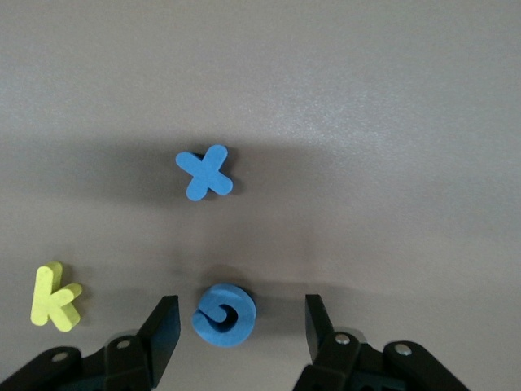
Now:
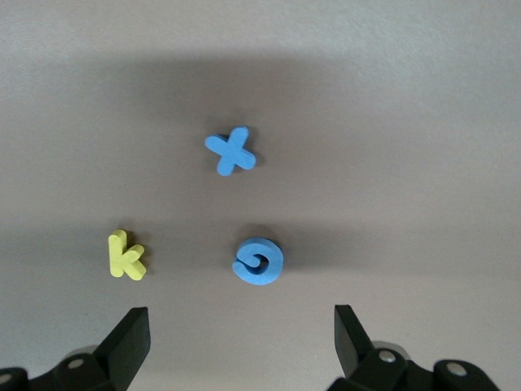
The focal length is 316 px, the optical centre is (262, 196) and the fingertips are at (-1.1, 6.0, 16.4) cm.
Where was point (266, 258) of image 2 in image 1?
[235, 311]
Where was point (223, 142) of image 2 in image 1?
[197, 160]
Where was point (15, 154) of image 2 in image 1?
out of view
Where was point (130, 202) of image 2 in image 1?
[74, 227]
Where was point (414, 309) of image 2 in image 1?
out of view
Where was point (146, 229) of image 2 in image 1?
[90, 263]
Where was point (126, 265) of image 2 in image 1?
[54, 308]
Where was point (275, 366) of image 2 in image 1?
out of view
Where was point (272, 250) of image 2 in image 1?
[243, 301]
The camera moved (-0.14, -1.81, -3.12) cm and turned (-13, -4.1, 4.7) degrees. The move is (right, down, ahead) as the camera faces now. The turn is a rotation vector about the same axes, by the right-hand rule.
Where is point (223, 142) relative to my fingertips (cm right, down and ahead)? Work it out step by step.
Match in image 1: (197, 160)
Lens distortion: small
With the camera's turn undone = (197, 160) rotated by (13, 4.1, -4.7) degrees = (212, 90)
Shift in y = 90 - 142 = -52 px
Pixels from centre = 90 - 196 = -106 px
Depth = (focal length * move down - pixels from centre * move ahead) / shift = (316 * (-1.81) - (-106) * (-3.12)) / (-52) = (-571.96 - 330.72) / (-52) = -902.68 / (-52) = 17.4 cm
Right of the camera = (x - centre x) * depth / focal length = (223 - 262) * 17.4 / 316 = -2.1 cm
Down from the camera = (y - centre y) * depth / focal length = (142 - 196) * 17.4 / 316 = -3.0 cm
From the fingertips = (right, down, depth) - fingertips = (-2.1, -3.0, 17.4) - (-1.1, 6.0, 16.4) = (-1.0, -9.0, 1.0) cm
Would the fingertips close on that exact spot? no
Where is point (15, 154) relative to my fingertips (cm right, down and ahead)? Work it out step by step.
Match in image 1: out of view, so can't triangulate
Depth ~ 19.3 cm
Right of the camera ~ -15.3 cm
Down from the camera ~ -2.6 cm
From the fingertips = (right, down, depth) - fingertips = (-15.3, -2.6, 19.3) - (-1.1, 6.0, 16.4) = (-14.2, -8.6, 2.9) cm
Would the fingertips close on that exact spot? no
